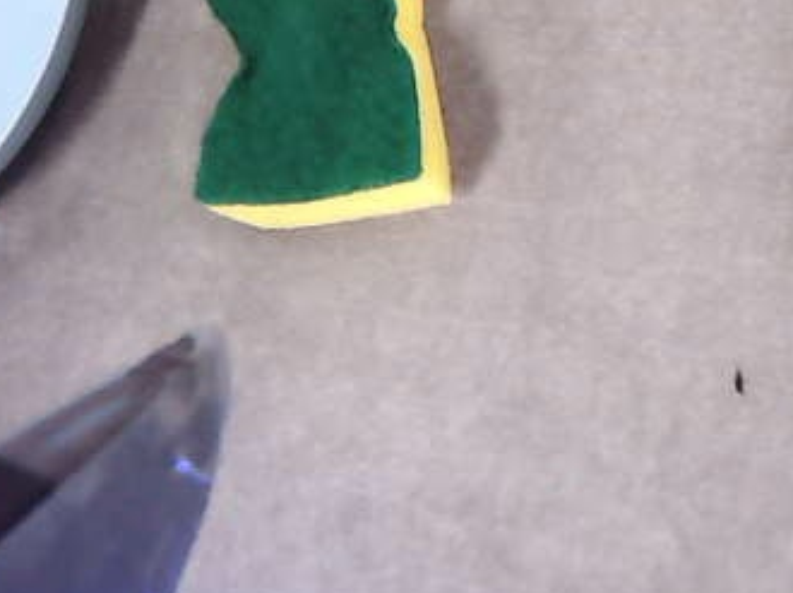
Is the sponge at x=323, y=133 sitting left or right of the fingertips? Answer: Left.
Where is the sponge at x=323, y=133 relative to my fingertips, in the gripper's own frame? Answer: Left 52 millimetres, down 26 millimetres and forward 147 millimetres.
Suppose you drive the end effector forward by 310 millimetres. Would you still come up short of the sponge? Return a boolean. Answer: False
